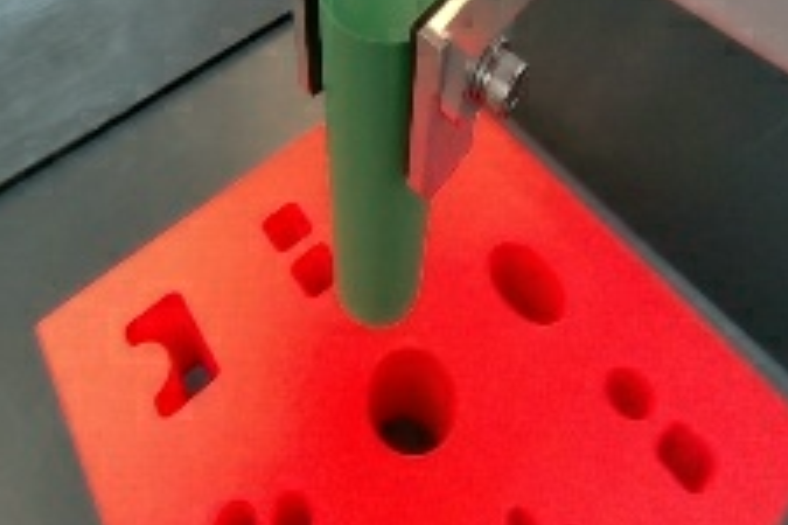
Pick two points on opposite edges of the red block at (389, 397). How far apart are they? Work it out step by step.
True size ≈ 28.5 cm
Opposite edges: (61, 397), (779, 397)
Apparent size = 779 − 61 = 718 px
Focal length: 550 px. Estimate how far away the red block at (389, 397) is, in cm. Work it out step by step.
Distance from the camera = focal length × true size ÷ apparent size = 550 × 28.5 ÷ 718 = 21.8 cm
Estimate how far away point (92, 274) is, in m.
0.307
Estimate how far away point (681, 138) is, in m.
0.283
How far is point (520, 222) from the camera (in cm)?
25.8
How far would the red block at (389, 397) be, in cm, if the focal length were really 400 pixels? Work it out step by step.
Distance from the camera = focal length × true size ÷ apparent size = 400 × 28.5 ÷ 718 = 15.9 cm
